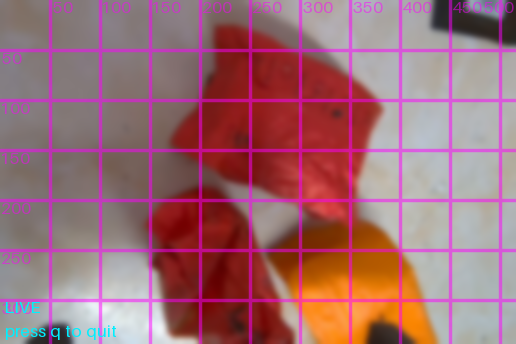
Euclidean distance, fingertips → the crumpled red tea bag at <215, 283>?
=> 17 millimeters
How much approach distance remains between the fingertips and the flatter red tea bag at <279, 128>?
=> 54 millimeters
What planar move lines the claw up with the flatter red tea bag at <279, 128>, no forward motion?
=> 25 millimeters to the right, 42 millimeters up
